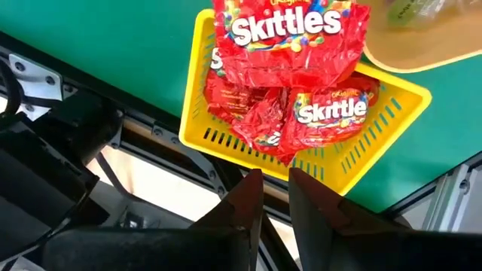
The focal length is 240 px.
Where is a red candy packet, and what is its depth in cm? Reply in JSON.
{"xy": [290, 41], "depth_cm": 12.8}
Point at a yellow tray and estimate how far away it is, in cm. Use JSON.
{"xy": [339, 162], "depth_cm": 21.7}
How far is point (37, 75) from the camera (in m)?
0.24
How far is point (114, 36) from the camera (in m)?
0.23
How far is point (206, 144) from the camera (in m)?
0.21
